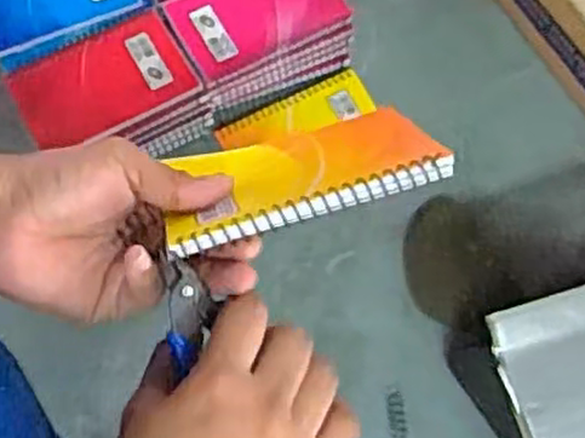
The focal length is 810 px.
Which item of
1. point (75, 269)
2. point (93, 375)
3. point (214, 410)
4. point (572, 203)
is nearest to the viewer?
point (214, 410)

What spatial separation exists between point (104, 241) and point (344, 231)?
0.934 feet

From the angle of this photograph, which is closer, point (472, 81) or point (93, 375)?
point (93, 375)

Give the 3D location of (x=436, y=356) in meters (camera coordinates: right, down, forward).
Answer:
(0.105, 0.101, 0.615)

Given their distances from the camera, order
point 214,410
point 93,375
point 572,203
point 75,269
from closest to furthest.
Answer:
point 214,410 → point 75,269 → point 93,375 → point 572,203

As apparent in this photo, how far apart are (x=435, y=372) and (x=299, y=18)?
11.43 inches

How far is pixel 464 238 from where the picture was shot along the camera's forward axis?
0.634 metres

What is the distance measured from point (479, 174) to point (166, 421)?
1.332 ft

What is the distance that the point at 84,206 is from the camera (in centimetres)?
36.6

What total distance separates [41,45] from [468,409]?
1.388 ft

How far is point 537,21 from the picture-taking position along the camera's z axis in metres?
0.669

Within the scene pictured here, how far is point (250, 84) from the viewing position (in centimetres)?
65.0

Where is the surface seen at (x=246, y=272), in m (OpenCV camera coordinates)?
(-0.020, 0.023, 0.358)

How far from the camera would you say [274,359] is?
35.1cm

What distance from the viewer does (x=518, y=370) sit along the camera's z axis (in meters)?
0.495

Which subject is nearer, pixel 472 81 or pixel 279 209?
pixel 279 209

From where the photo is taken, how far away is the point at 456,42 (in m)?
0.707

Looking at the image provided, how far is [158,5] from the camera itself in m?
0.642

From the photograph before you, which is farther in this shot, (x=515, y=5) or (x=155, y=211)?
(x=515, y=5)

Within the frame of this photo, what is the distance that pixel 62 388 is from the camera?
0.580m

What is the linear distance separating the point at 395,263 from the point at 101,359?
9.24 inches

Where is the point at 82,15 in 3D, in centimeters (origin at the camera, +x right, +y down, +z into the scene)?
(-17.0, -16.5, 64.3)
